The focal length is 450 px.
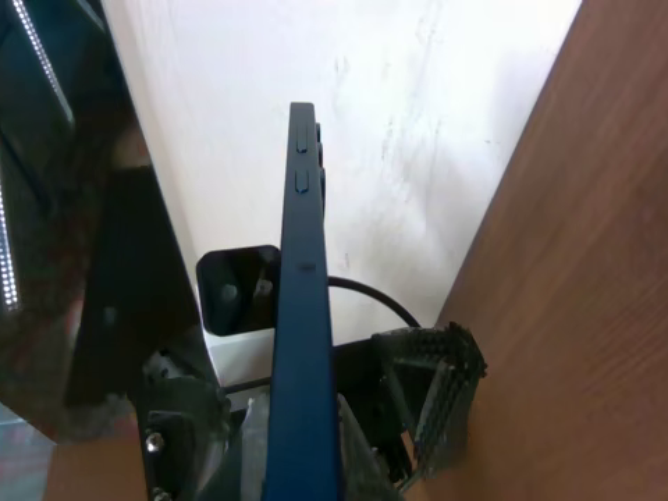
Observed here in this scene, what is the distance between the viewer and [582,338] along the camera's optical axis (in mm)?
424

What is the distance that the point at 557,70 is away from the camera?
427mm

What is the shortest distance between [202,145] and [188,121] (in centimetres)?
2.8

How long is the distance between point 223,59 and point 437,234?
0.352 meters

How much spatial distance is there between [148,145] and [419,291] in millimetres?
448

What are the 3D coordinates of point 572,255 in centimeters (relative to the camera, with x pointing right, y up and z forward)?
(22.0, -0.5, 42.7)

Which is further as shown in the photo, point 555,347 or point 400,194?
point 400,194

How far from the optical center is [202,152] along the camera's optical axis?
1.442 feet

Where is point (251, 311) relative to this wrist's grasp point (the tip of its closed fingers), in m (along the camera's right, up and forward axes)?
(-0.038, 0.003, 0.136)

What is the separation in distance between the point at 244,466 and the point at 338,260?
55.2 centimetres

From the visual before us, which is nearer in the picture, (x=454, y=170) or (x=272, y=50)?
(x=272, y=50)

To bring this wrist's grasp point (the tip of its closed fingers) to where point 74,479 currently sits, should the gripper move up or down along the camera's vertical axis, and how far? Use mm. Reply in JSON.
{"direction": "down", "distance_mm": 432}

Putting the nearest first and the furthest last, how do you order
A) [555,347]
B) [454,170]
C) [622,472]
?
[622,472], [555,347], [454,170]

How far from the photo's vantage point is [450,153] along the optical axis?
495mm

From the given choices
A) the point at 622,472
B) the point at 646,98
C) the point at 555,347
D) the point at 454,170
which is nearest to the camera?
the point at 646,98

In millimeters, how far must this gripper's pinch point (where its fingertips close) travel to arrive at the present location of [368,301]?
611

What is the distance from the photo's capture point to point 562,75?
0.420m

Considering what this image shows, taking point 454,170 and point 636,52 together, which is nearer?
point 636,52

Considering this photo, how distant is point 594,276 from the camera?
0.402 m

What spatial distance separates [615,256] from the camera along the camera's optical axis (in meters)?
0.377

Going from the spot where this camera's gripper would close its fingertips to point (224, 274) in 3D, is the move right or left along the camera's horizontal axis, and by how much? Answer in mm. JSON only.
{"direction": "left", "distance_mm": 51}

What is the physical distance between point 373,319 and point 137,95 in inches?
19.60

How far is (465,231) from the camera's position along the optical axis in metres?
0.607

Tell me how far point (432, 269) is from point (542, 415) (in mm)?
240

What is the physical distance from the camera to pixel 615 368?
1.268 feet

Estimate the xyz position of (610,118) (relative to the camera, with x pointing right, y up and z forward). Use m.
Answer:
(0.220, 0.105, 0.370)

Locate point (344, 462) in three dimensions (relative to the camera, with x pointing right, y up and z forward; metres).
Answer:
(0.001, -0.030, 0.063)
